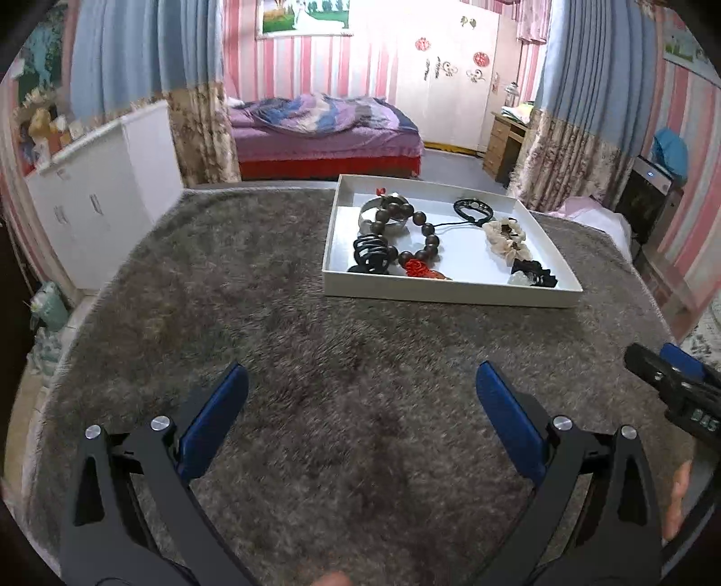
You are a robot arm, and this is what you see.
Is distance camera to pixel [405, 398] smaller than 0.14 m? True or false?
False.
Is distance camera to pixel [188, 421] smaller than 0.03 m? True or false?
False.
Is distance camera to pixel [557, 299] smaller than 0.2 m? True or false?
False.
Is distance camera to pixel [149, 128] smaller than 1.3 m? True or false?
True.
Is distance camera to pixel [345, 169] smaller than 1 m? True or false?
False.
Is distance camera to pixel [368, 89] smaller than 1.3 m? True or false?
False.
